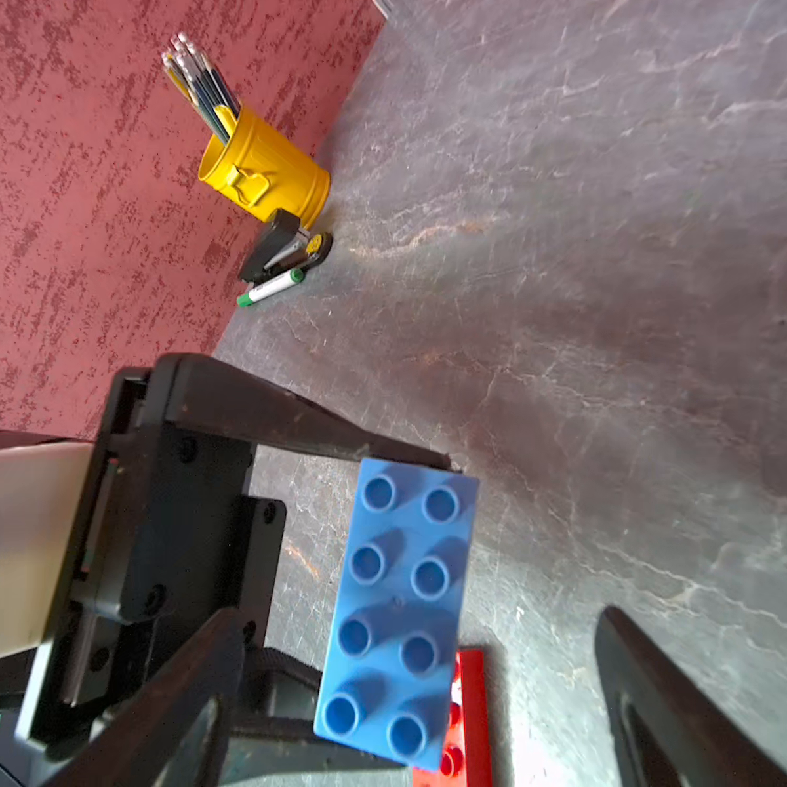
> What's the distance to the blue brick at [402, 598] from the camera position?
10.7 cm
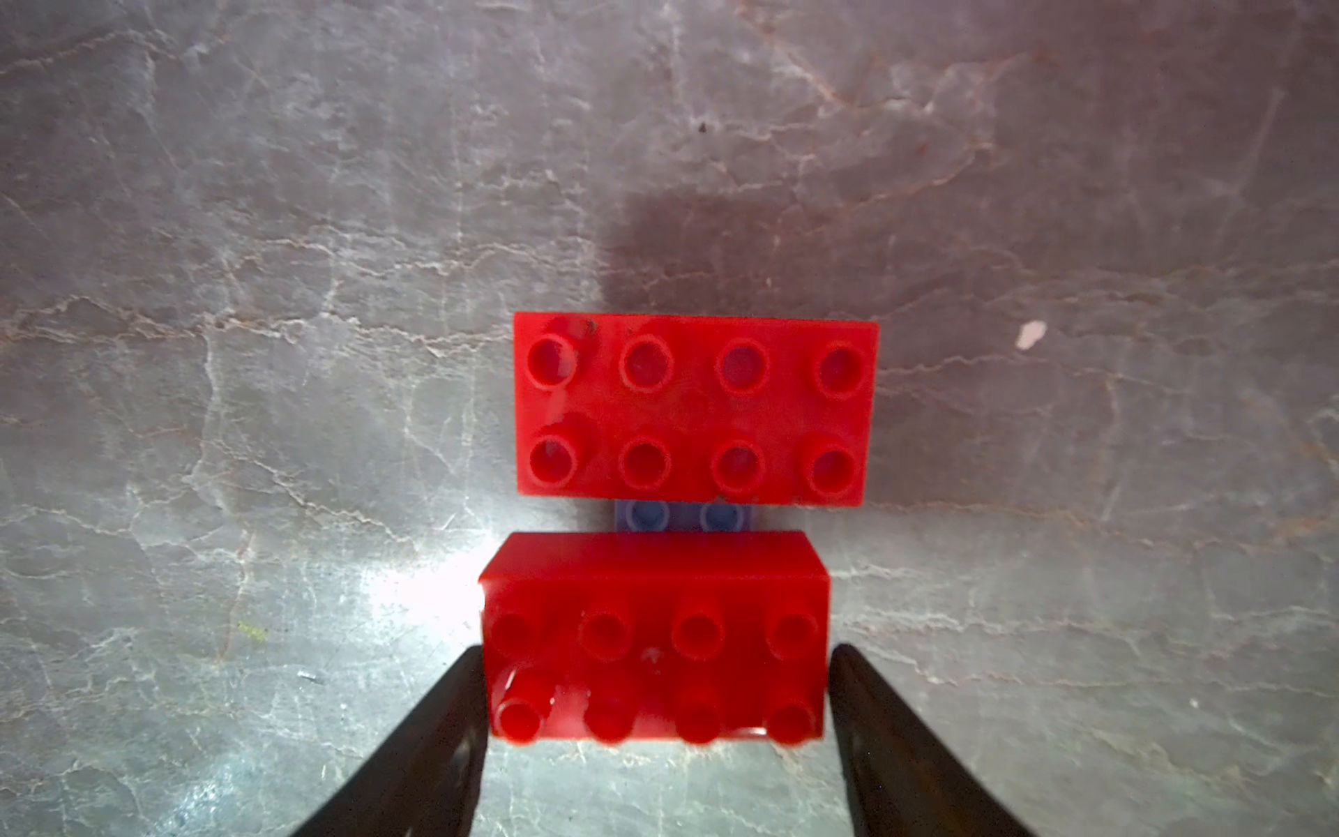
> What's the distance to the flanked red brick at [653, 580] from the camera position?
8.7 cm
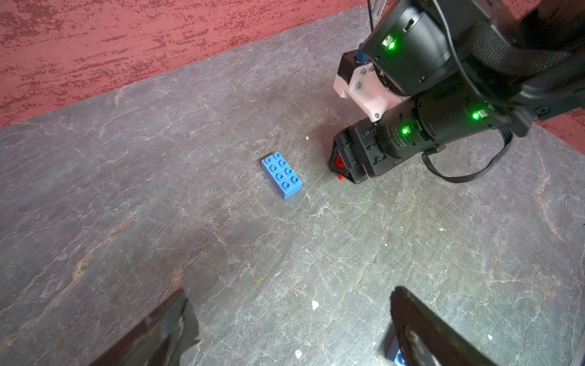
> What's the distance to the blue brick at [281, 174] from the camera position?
30.0 cm
